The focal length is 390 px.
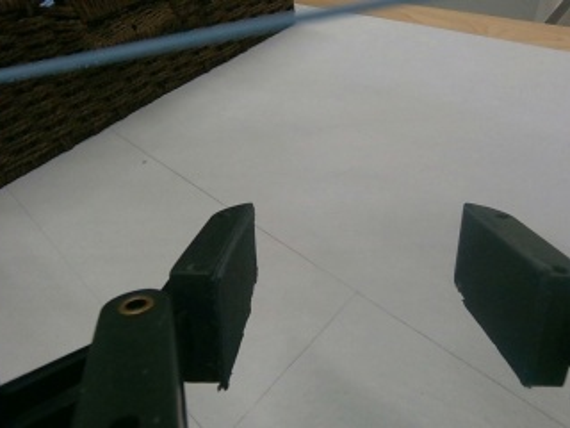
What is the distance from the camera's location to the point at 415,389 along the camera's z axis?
0.519 ft

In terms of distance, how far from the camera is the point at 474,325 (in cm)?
17.1

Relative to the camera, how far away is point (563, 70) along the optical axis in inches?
11.58

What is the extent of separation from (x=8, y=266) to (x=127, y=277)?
0.088m

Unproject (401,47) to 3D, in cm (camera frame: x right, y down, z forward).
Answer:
(11.5, -16.4, 37.0)

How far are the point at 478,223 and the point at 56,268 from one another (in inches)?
9.91

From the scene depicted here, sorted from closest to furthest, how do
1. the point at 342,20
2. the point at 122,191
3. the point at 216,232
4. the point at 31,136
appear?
1. the point at 216,232
2. the point at 122,191
3. the point at 31,136
4. the point at 342,20

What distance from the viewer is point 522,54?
32.1 cm

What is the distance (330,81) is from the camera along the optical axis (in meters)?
0.350

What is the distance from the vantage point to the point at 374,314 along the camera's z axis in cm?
18.6

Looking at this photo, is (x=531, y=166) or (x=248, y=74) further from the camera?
(x=248, y=74)

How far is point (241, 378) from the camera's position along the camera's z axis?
17.9 cm

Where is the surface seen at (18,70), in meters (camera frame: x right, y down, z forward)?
(-0.191, -0.104, 0.298)

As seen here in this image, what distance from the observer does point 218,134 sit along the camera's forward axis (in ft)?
1.062

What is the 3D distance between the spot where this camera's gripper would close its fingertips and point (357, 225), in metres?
0.118

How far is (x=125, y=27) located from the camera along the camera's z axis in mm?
337

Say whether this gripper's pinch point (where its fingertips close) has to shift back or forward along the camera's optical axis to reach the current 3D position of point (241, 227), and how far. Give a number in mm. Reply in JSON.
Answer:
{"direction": "back", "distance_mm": 19}

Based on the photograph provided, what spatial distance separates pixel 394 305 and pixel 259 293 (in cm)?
7.1

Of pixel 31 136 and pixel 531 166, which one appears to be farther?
pixel 31 136

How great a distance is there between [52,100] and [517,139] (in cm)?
35.4

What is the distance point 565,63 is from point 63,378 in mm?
388

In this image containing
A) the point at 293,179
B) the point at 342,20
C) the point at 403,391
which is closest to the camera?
the point at 403,391

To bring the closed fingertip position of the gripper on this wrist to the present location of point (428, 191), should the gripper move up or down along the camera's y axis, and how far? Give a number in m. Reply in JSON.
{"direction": "up", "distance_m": 0.020}

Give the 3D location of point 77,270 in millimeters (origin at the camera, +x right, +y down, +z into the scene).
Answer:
(-126, 34, 248)

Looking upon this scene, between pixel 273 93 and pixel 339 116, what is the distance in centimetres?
7.6

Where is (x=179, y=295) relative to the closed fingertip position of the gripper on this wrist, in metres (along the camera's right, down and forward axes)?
(-0.039, 0.009, -0.037)

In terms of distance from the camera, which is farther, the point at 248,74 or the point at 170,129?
the point at 248,74
